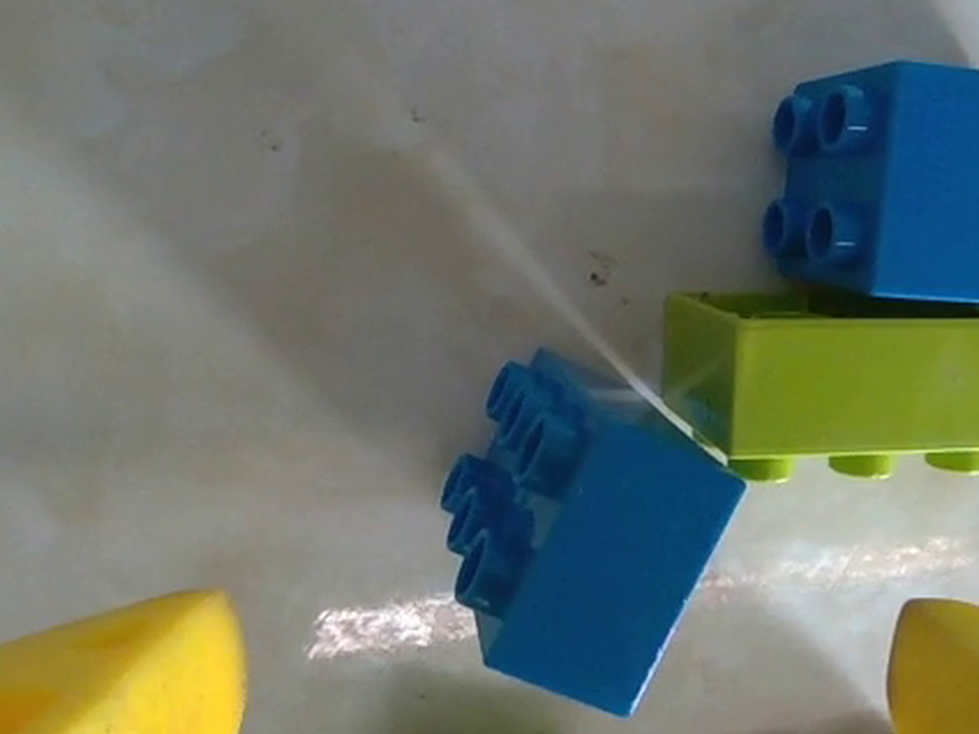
(1) When the lime lego at (906, 377) is pulled away from the tilted blue lego at (587, 545), which side of the lime lego at (906, 377) goes last, right or left?
Solution: left
(2) Which side of the tilted blue lego at (587, 545), left or right from the camera's view, is farther from the lime lego at (906, 377) for a hand to reach in?
Solution: left
(3) Would the lime lego at (906, 377) have a bigger row number than the tilted blue lego at (587, 545) in an image array where row 0 is the top?
Solution: no
(4) Ranking the objects by how close they appear to the image's bottom edge, closest first, does the tilted blue lego at (587, 545) rank above the lime lego at (906, 377)?
Solution: yes
